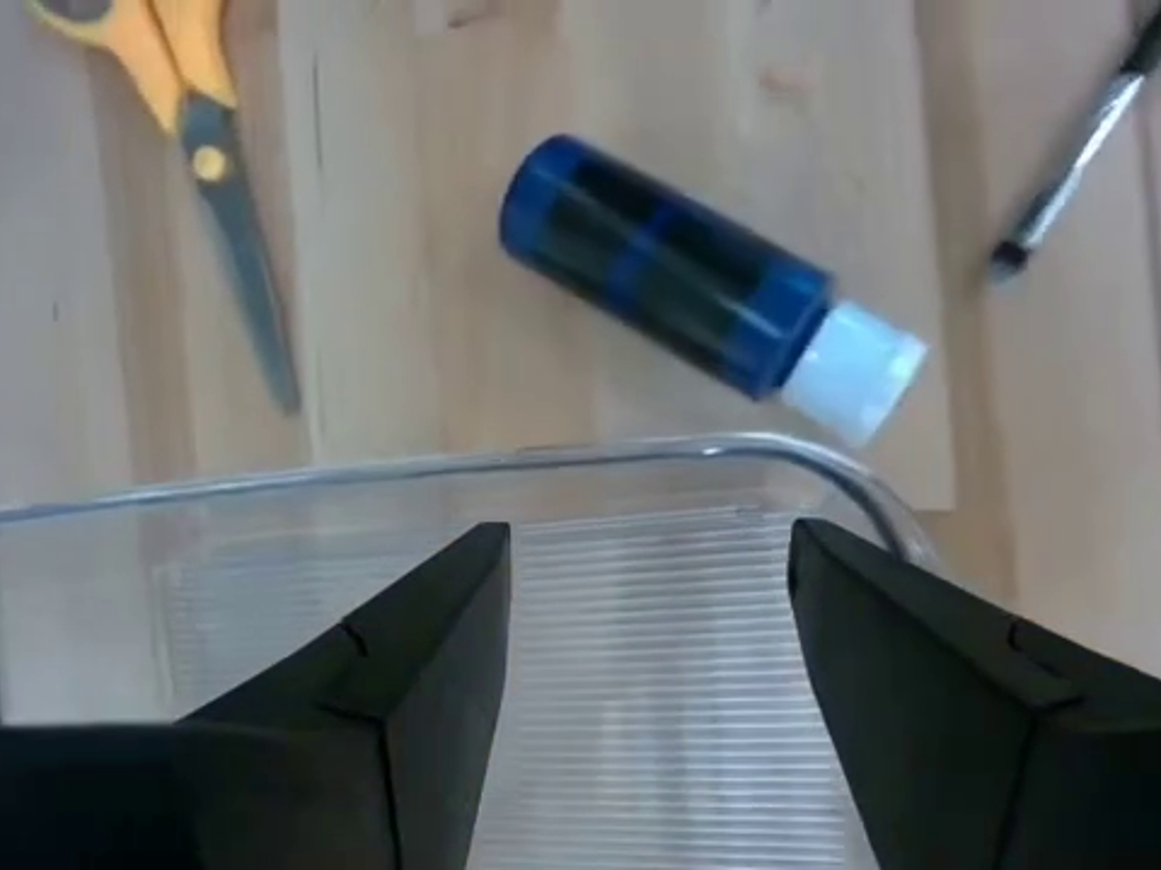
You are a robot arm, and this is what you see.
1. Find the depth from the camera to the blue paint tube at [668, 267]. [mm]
174 millimetres
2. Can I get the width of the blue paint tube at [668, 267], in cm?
3.1 centimetres
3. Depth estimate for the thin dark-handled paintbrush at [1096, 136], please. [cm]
17.3 centimetres
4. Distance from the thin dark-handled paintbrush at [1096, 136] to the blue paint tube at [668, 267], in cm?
9.9 centimetres
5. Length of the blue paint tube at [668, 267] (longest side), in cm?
9.8 centimetres
